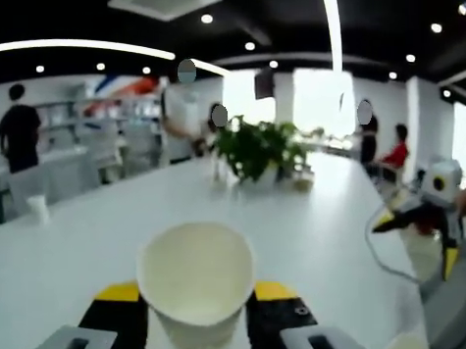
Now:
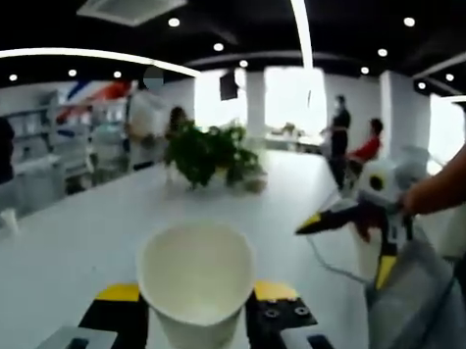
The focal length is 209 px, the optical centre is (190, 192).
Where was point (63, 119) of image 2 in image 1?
[90, 112]
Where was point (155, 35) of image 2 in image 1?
[186, 32]
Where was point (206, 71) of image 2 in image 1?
[236, 70]
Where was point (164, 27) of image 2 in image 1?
[196, 24]
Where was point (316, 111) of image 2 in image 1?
[345, 115]
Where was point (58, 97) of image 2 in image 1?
[85, 90]
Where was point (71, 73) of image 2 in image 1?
[99, 66]
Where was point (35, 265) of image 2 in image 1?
[70, 257]
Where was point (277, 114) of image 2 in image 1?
[305, 117]
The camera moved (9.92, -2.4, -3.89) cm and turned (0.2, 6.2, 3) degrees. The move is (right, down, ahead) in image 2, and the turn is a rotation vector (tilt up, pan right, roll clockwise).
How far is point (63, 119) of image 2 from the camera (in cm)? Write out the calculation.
Match in image 1: (90, 112)
Lens distortion: too large to triangulate
Depth by eye ≈ 411.2 cm
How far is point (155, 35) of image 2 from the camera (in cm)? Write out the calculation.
Match in image 1: (186, 32)
Lens distortion: too large to triangulate
Depth by eye ≈ 316.6 cm
